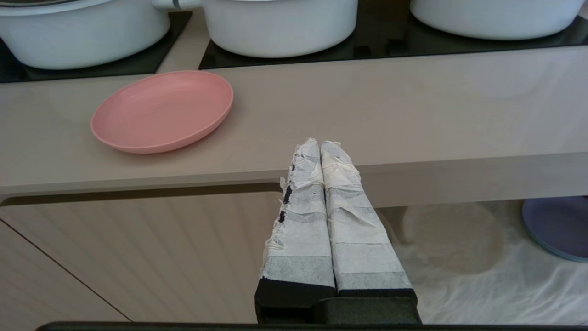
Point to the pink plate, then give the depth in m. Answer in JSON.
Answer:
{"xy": [162, 111], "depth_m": 0.459}

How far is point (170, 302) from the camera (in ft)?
2.029

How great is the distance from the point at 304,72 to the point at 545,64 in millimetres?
411

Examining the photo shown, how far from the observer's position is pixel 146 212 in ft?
1.324

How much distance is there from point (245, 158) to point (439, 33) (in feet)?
1.633

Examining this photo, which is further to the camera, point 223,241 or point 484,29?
point 484,29

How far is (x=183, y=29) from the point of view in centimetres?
68.3

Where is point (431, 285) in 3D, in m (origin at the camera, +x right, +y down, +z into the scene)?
(0.309, 0.263, 0.670)

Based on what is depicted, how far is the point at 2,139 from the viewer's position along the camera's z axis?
0.439 m

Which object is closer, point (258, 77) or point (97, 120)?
point (97, 120)

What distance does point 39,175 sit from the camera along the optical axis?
1.262ft

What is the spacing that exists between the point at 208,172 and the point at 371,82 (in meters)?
0.302

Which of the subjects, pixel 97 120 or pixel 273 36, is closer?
pixel 97 120

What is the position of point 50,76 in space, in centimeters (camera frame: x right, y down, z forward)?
(-46.7, -17.8, 56.4)

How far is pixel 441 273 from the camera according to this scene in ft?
2.248

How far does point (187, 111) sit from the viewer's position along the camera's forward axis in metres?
0.449

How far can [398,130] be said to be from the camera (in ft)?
1.322

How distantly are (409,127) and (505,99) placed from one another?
0.169 meters

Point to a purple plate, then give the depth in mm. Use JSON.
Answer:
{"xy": [557, 225], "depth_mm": 723}
